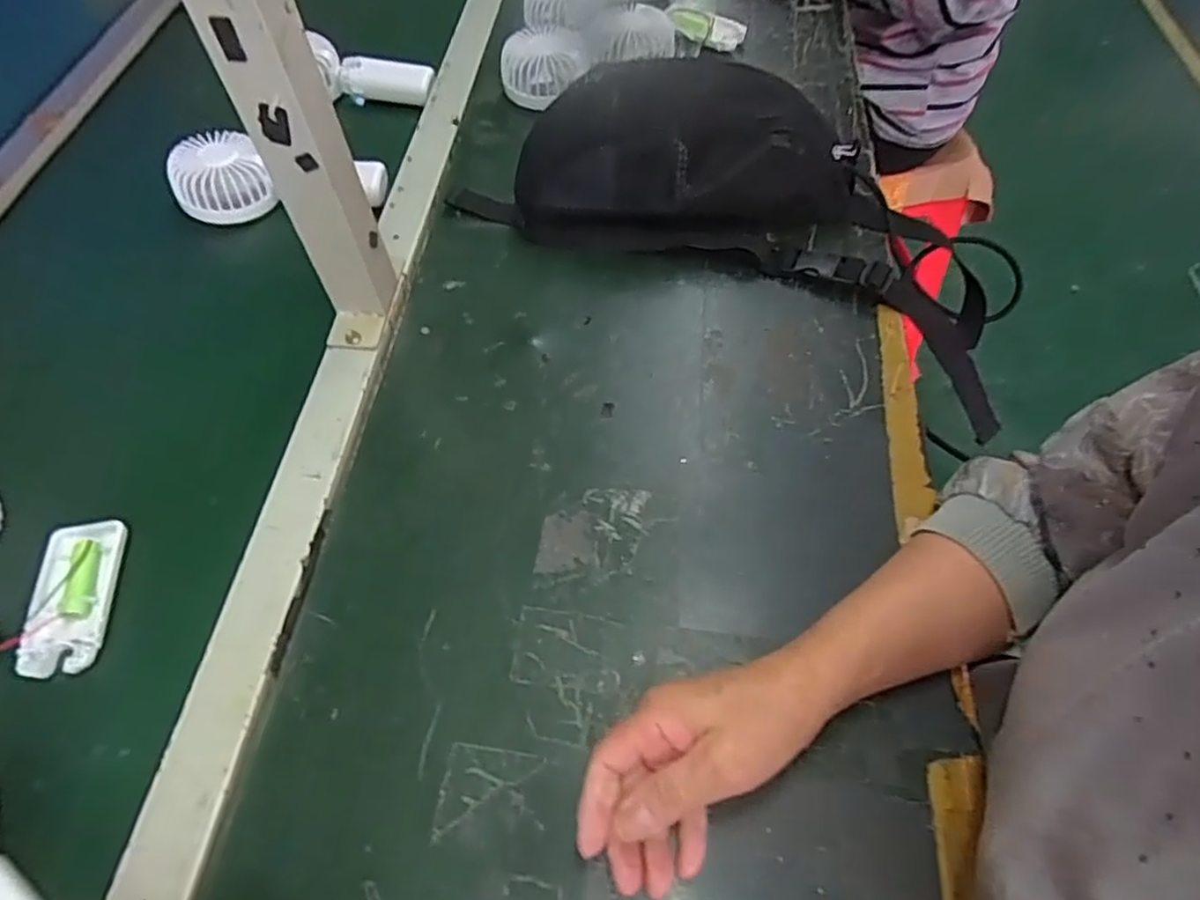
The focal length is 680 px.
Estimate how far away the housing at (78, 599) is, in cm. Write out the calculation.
Edge pixels: (93, 523), (50, 677)
True size ≈ 10.1 cm
Apparent size = √((93 - 50)² + (677 - 523)²) = 160 px
Depth = focal length · true size / apparent size = 680 · 10.1 / 160 = 42.9 cm
